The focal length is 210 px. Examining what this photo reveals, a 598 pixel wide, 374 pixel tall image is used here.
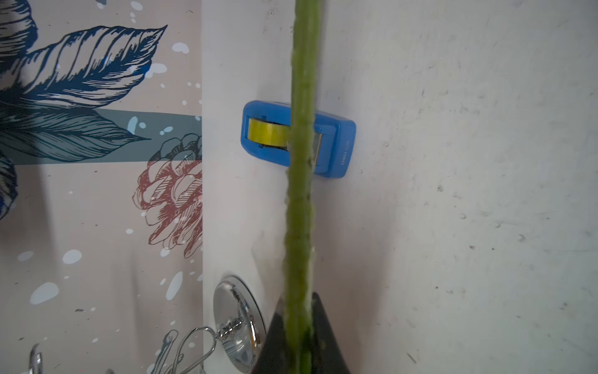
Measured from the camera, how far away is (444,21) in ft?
0.465

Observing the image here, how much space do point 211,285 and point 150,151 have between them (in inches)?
11.32

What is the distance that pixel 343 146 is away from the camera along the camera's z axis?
18.5 cm

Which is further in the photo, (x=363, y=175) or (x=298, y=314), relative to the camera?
(x=363, y=175)

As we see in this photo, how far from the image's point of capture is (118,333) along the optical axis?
43.7 cm

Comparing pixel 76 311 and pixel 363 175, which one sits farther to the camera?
pixel 76 311

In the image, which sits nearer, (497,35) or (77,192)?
(497,35)

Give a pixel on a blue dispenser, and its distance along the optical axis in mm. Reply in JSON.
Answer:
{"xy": [336, 145], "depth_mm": 180}

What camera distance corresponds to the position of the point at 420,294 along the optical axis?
169mm

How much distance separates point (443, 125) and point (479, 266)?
9.3 centimetres

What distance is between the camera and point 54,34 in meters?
0.296

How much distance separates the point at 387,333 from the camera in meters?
0.191

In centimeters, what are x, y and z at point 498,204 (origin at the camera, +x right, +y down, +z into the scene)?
(12.6, 1.3, 13.2)

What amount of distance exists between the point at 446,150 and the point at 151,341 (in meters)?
0.668

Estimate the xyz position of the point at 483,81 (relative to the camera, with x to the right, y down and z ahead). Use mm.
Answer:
(116, -59, 132)

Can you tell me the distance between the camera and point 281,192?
27.3cm

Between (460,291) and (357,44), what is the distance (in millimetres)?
199

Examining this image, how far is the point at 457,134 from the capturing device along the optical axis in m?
0.143
